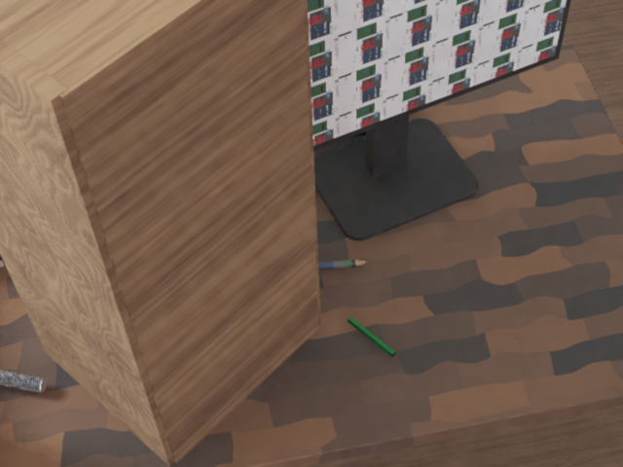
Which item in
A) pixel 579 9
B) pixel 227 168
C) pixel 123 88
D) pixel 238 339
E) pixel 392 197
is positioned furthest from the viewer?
pixel 579 9

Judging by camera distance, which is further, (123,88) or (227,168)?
(227,168)

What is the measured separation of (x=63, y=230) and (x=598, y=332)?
2.482 feet

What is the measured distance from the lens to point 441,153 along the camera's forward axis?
158.5 centimetres

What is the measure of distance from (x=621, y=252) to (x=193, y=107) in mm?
786

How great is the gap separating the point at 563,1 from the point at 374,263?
1.451ft

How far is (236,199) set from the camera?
1.066 metres

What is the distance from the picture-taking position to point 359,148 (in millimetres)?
1596

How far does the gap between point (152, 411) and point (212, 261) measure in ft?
0.682

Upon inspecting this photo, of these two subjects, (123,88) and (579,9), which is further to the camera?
(579,9)

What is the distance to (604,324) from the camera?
1408 millimetres

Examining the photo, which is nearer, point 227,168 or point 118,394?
point 227,168

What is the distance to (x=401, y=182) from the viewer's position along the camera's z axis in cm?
155.3

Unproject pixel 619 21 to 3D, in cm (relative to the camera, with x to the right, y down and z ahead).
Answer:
(84.9, -58.4, 289.6)

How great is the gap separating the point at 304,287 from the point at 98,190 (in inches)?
18.45

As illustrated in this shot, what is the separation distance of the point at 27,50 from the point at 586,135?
101.9 cm

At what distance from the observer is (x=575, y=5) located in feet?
9.650

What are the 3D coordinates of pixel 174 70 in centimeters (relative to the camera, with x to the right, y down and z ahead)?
(-11.4, -13.6, 87.4)

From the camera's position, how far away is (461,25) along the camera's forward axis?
137.6cm

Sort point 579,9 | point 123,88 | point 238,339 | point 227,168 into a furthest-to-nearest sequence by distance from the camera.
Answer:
point 579,9 > point 238,339 > point 227,168 > point 123,88

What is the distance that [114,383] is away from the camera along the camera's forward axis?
123.2 centimetres

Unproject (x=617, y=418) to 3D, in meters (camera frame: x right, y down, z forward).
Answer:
(0.634, 0.384, 2.176)

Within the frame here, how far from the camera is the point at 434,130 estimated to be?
1.613 meters
